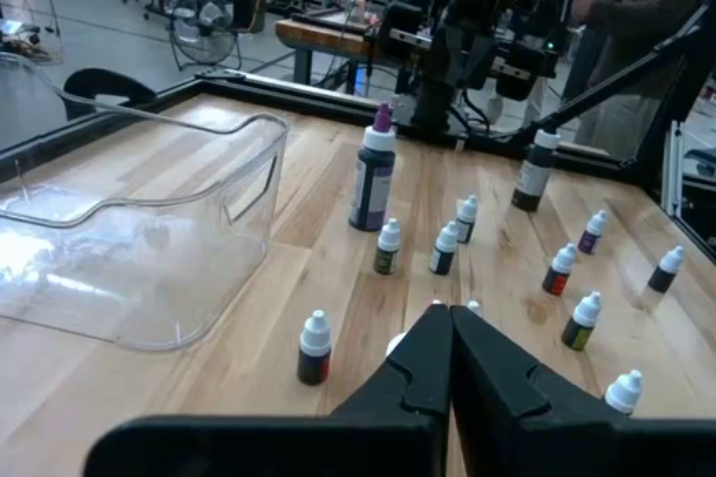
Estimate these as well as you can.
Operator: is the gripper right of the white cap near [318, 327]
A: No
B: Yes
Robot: B
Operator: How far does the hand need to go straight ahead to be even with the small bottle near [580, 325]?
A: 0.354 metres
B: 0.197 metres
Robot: B
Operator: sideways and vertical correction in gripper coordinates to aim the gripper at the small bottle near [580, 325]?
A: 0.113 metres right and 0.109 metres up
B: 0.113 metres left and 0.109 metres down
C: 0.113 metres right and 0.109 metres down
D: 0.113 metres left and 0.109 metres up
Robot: C
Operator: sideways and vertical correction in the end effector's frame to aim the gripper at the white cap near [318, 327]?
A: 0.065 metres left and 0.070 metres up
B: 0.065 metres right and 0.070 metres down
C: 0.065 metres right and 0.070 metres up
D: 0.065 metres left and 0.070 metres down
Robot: D
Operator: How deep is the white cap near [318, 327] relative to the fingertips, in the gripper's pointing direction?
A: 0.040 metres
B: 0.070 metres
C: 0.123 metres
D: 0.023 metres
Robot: C
